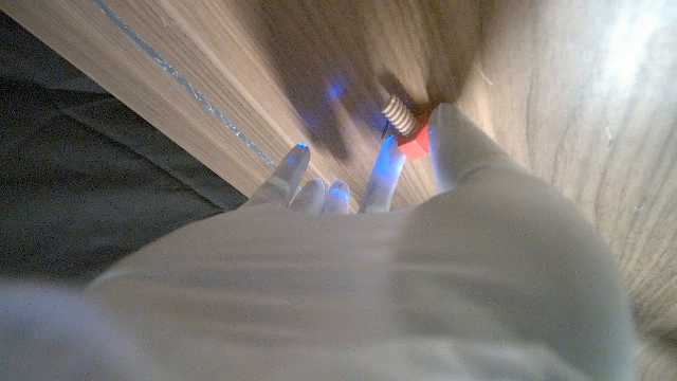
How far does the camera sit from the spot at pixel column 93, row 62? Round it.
30 centimetres
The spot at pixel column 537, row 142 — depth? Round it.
12 centimetres
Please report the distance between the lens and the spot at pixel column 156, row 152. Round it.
43 centimetres
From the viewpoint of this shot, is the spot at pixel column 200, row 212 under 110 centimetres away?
yes
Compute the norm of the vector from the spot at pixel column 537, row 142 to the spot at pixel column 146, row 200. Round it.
55 centimetres
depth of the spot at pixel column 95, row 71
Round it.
32 centimetres
